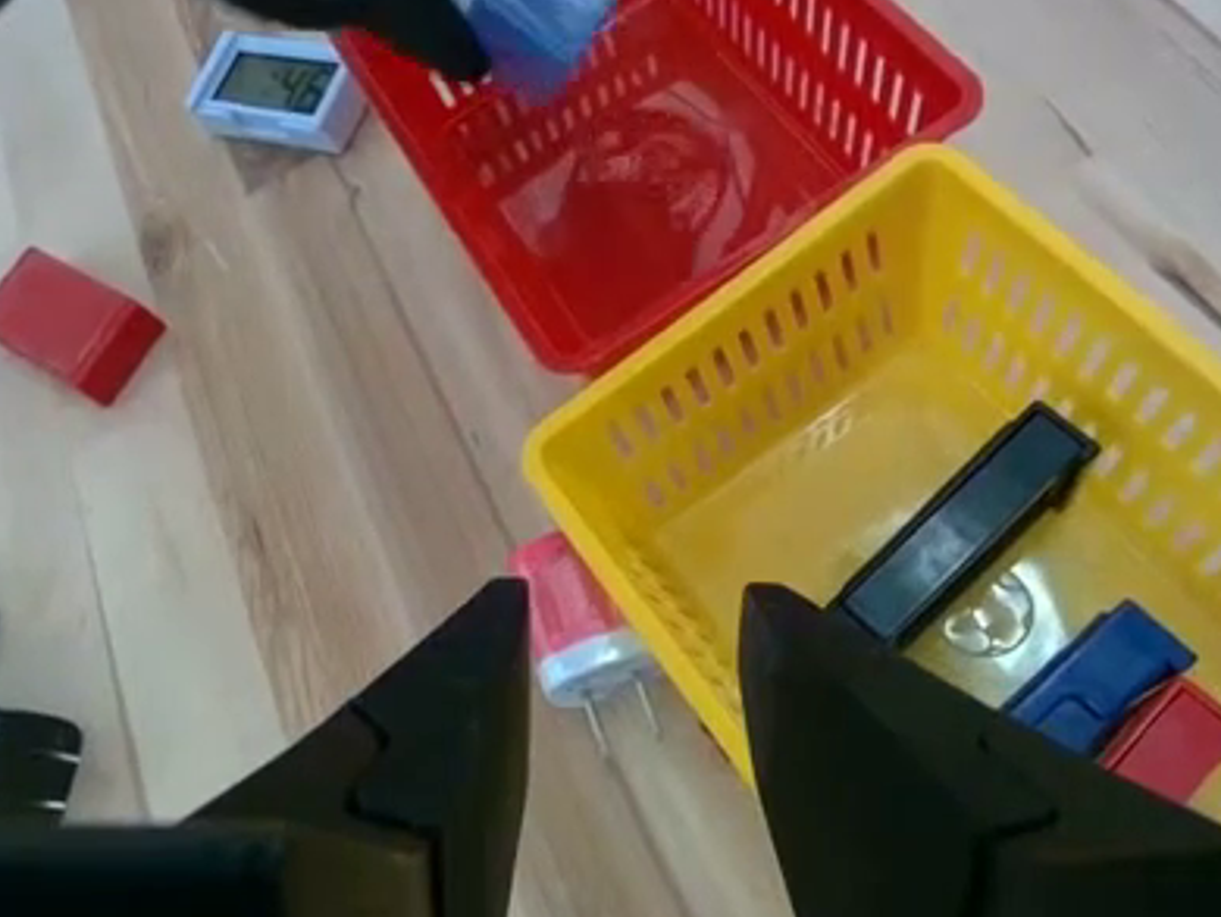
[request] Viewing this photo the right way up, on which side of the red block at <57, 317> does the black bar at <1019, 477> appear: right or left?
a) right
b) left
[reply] a
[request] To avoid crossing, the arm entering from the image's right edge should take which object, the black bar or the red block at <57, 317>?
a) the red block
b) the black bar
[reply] b
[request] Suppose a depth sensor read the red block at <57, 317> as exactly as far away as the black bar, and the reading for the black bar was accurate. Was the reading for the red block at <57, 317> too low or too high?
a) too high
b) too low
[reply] b
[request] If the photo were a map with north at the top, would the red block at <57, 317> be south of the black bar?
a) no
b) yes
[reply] a
